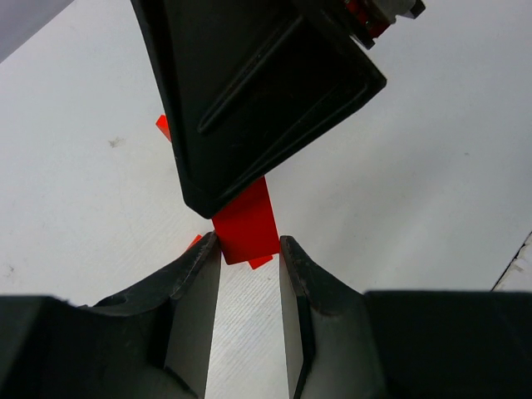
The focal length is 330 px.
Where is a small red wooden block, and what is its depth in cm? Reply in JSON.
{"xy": [245, 220], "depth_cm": 13.2}
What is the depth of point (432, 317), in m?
0.032
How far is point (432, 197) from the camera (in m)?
0.345
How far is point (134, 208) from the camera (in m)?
0.386
